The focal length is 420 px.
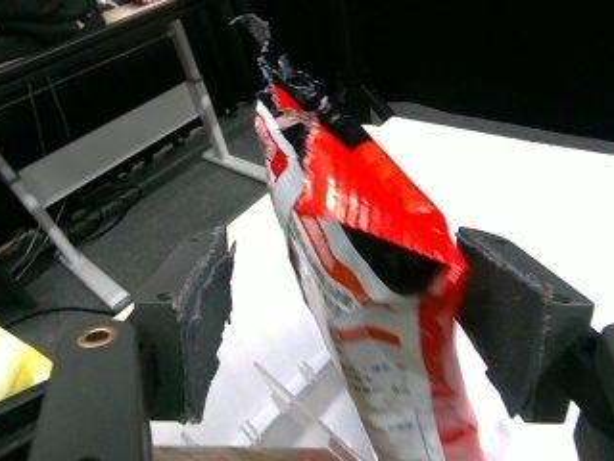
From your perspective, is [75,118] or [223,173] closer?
[75,118]

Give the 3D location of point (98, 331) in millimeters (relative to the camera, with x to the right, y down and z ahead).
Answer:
(-33, 16, 66)

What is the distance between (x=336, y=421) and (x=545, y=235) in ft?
0.745

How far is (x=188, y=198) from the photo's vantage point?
1744mm

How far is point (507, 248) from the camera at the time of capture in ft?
0.293

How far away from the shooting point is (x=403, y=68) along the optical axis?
147.1 cm

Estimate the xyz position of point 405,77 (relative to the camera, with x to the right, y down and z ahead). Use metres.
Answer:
(0.354, -0.548, 1.490)

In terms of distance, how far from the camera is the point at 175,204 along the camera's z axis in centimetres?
173.0

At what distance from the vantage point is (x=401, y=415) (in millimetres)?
117

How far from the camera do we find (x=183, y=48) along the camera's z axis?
1546 millimetres

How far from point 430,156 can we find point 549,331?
16.00 inches

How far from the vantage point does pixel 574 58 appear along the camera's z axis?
1.120 meters

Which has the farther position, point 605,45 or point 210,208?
point 210,208

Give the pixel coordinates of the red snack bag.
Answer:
(350,219)

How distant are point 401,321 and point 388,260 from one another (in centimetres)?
1.8

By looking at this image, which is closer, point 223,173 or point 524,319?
point 524,319

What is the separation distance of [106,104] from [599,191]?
68.81 inches

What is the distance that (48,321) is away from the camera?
1.348 metres
